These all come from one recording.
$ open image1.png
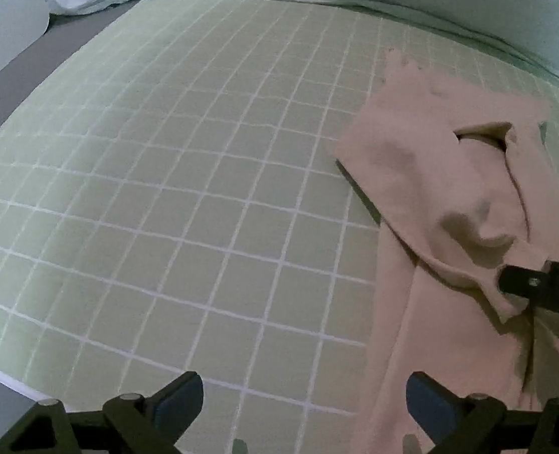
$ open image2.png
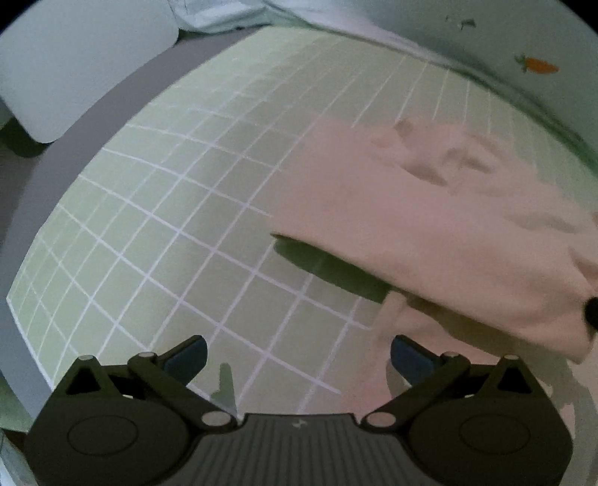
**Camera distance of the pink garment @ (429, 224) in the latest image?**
The camera is 7.5 inches from the pink garment @ (429, 224) in the latest image.

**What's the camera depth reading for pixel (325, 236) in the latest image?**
The depth is 7.4 inches.

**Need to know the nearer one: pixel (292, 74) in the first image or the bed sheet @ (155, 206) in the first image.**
Closer: the bed sheet @ (155, 206) in the first image

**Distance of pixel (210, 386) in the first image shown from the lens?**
Depth: 8.5 inches.

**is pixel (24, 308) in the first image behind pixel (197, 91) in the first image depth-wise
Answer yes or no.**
no

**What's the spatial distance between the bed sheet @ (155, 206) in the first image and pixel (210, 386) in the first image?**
It comes to 6.2 inches.

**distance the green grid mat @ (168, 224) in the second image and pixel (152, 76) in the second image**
I get 13.6 inches.

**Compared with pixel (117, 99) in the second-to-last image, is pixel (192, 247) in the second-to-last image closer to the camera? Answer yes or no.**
yes

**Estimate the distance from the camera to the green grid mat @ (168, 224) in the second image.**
8.4 inches or so.

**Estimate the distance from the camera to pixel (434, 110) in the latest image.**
Estimated at 10.3 inches.

